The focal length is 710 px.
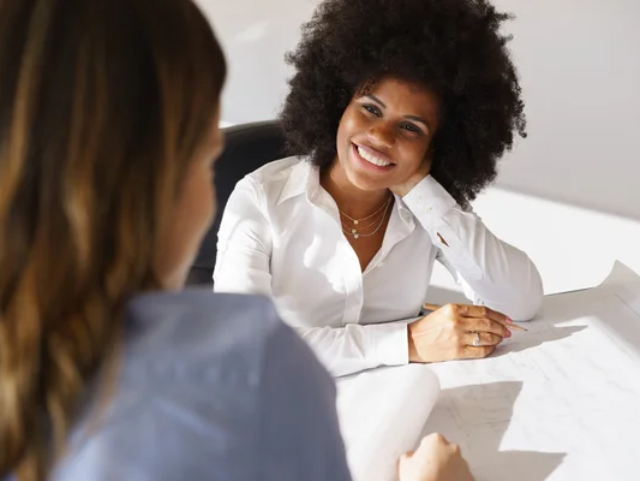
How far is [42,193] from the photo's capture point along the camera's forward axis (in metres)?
0.41

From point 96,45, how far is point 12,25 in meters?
0.05

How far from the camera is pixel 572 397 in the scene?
97 cm

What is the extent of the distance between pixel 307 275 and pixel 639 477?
67 centimetres

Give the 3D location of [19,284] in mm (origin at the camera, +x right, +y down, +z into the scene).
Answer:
(-174, 25, 418)

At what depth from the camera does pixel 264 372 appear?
18.1 inches

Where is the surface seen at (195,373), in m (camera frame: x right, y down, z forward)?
(-0.08, 0.08, 0.45)

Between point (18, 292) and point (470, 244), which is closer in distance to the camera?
point (18, 292)

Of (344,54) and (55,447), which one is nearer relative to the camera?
(55,447)

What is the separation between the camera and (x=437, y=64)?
4.11 ft

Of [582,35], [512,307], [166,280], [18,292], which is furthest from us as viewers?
[582,35]

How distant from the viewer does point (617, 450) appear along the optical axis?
856mm

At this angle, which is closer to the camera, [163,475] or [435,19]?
[163,475]

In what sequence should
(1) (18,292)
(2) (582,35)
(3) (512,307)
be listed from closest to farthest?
1. (1) (18,292)
2. (3) (512,307)
3. (2) (582,35)

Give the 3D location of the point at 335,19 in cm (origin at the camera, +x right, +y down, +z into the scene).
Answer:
(3, -42, 136)

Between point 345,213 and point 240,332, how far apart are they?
3.02 feet

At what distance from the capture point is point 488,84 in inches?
52.1

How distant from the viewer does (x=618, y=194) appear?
206 centimetres

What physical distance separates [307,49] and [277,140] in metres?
0.20

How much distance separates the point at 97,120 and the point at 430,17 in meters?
0.97

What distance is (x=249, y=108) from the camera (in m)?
2.08

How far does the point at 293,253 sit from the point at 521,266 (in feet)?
1.39

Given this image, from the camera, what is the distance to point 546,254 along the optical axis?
2.20m
